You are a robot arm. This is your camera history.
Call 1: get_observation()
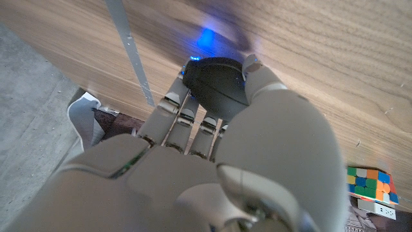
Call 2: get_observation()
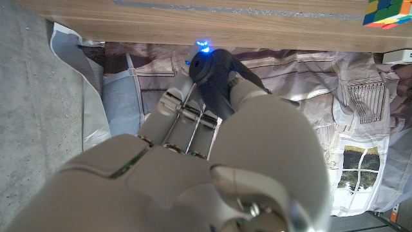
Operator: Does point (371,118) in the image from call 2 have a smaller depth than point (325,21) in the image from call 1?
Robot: No
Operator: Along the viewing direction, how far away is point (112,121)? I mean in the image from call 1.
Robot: 22.3 inches
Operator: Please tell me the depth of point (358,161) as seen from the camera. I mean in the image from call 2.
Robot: 28.9 inches
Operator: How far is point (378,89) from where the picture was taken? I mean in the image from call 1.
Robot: 5.3 inches
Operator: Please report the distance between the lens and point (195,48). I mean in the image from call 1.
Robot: 6.1 inches
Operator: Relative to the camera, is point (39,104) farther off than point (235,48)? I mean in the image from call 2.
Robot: No
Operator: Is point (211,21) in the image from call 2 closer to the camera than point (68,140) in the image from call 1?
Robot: Yes
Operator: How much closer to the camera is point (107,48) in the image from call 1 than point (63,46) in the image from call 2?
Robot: 9.4 inches
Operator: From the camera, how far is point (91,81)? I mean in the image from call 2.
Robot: 18.4 inches
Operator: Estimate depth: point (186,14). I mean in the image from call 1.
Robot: 4.9 inches
